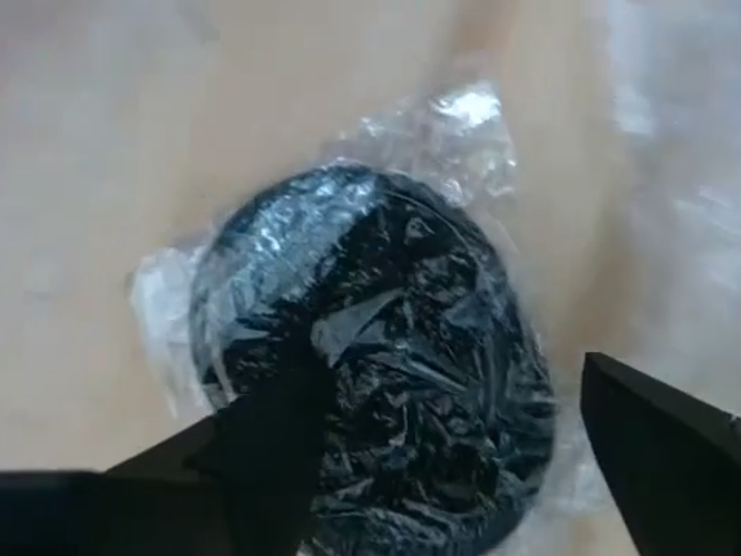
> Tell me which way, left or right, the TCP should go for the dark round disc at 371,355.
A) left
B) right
A
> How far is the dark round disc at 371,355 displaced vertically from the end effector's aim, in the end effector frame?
up: 0.5 cm
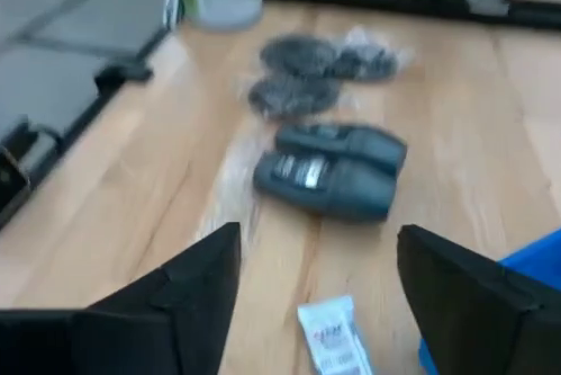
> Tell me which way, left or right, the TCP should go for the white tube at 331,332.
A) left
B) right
B
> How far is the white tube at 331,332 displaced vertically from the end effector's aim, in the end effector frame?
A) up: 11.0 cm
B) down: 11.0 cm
B
